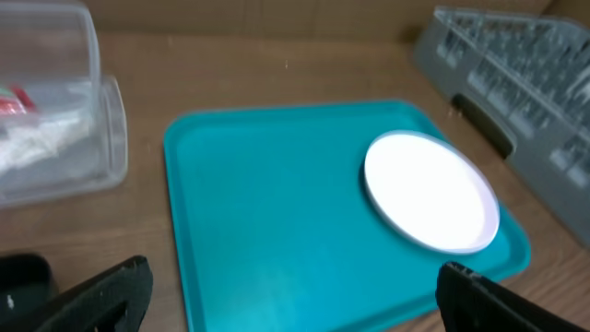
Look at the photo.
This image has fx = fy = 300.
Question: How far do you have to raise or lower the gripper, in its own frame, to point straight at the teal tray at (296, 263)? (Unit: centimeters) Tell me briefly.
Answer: It's 15.3 centimeters down.

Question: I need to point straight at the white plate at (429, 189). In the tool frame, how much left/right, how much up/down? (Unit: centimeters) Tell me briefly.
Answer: You'd move 18.2 centimeters to the right and 13.7 centimeters down.

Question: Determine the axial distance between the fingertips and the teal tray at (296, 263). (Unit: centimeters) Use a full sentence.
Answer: Along where the gripper points, the separation between its tips and the teal tray at (296, 263) is 16.3 centimeters.

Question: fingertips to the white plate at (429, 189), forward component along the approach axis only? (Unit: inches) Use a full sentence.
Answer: The fingertips would come level with the white plate at (429, 189) after a forward move of 11.3 inches.

